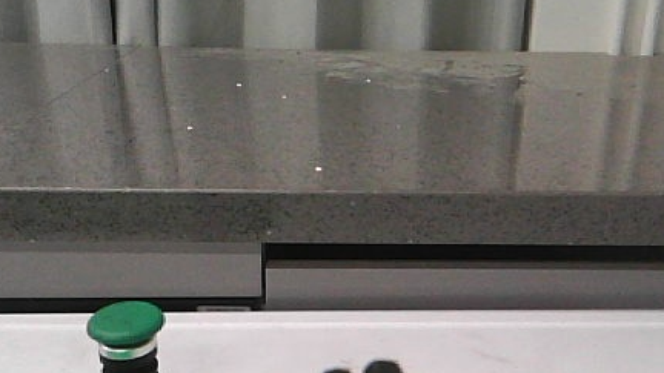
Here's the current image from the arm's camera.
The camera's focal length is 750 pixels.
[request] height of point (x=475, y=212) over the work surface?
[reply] 84 millimeters.
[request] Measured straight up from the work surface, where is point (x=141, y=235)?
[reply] 65 millimeters.
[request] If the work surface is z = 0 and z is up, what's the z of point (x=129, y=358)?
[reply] 62 millimeters.
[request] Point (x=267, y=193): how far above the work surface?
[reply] 97 millimeters.
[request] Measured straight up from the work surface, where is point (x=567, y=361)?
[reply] 0 millimeters.
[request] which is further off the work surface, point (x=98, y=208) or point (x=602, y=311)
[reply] Point (x=98, y=208).
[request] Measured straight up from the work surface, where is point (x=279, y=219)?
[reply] 77 millimeters.
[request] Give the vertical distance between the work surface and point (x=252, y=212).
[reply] 83 millimeters.
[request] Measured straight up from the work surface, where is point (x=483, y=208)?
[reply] 87 millimeters.
